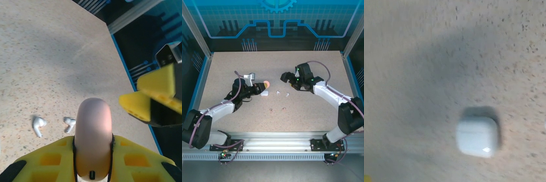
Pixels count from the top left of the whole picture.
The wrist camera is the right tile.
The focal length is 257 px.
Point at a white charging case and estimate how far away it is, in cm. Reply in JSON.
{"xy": [478, 136], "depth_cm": 27.7}
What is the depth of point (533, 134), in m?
0.25
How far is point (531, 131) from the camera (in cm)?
25.4
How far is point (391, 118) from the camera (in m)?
0.46
